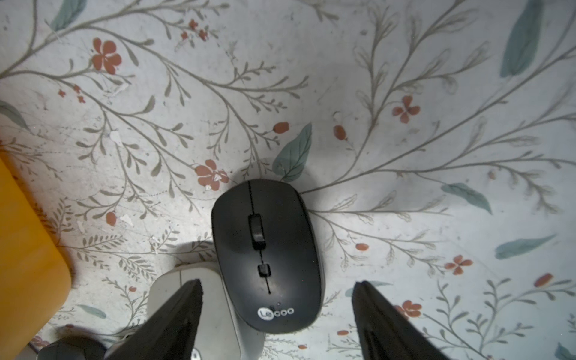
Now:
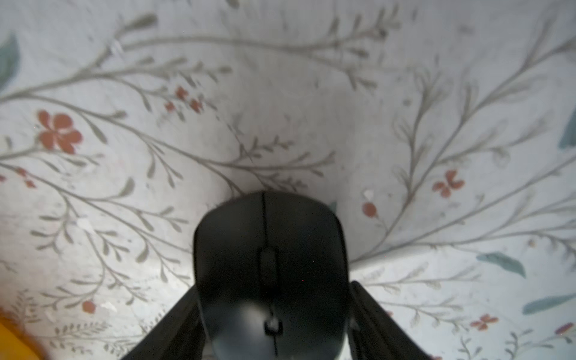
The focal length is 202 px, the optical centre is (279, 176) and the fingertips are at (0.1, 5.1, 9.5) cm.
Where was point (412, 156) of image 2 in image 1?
[372, 82]
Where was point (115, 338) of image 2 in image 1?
[129, 254]
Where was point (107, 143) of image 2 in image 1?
[138, 65]
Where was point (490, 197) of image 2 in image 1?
[445, 123]
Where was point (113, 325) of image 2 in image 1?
[128, 239]
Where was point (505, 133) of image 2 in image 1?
[450, 61]
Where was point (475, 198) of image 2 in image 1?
[432, 124]
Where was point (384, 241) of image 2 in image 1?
[354, 166]
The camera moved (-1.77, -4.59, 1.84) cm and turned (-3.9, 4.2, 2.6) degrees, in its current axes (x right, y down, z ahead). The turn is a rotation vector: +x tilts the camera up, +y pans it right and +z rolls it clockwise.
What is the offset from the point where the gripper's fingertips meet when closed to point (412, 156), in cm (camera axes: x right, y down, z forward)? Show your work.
Same point in image 1: (372, 82)
Lens distortion: small
With the camera's turn undone = (372, 82) rotated by (3.9, -4.2, -2.6) degrees = (353, 64)
Parallax in y = 64 − 156 = -92 px
Pixels from centre = 64 − 176 = -112 px
Depth = (focal length × move down − pixels from centre × move ahead) ÷ parallax = (202 × (-4.59) − (-112) × 1.84) ÷ (-92) = (-927.18 − (-206.08)) ÷ (-92) = -721.1 ÷ (-92) = 7.8 cm
Right of the camera = (x − centre x) × depth ÷ focal length = (412 − 279) × 7.8 ÷ 202 = 5.1 cm
Down from the camera = (y − centre y) × depth ÷ focal length = (156 − 176) × 7.8 ÷ 202 = -0.8 cm
From the fingertips = (right, down, depth) − fingertips = (5.1, -0.8, 7.8) − (0.1, 5.1, 9.5) = (5.0, -5.9, -1.7) cm
Between the fingers? no
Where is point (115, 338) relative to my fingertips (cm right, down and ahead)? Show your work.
Same point in image 1: (129, 254)
Lens distortion: small
With the camera's turn undone = (129, 254) rotated by (3.9, -4.2, -2.6) degrees = (113, 250)
Parallax in y = 250 − 338 = -88 px
Pixels from centre = 250 − 176 = 74 px
Depth = (focal length × move down − pixels from centre × move ahead) ÷ parallax = (202 × (-4.59) − 74 × 1.84) ÷ (-88) = (-927.18 − 136.16) ÷ (-88) = -1063.34 ÷ (-88) = 12.1 cm
Right of the camera ≈ -9.8 cm
Down from the camera ≈ 9.1 cm
From the fingertips = (right, down, depth) − fingertips = (-9.8, 9.1, 12.1) − (0.1, 5.1, 9.5) = (-9.9, 4.0, 2.6) cm
Between the fingers? no
